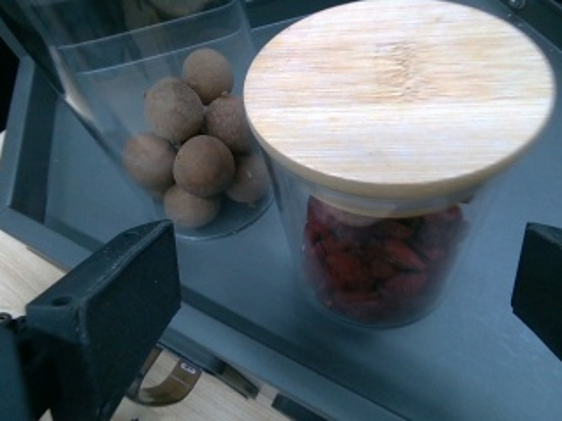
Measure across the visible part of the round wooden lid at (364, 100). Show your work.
True size ≈ 6.3 cm
Endpoints: (244, 100), (552, 100)
Apparent size = 552 − 244 = 308 px
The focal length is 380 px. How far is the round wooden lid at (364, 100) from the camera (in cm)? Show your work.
Distance = focal length × true size ÷ apparent size = 380 × 6.3 ÷ 308 = 7.8 cm
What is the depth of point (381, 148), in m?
0.07
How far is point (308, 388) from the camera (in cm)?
11.1
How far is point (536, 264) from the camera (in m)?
0.08
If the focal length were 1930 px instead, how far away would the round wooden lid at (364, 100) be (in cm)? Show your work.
Distance = focal length × true size ÷ apparent size = 1930 × 6.3 ÷ 308 = 39.5 cm
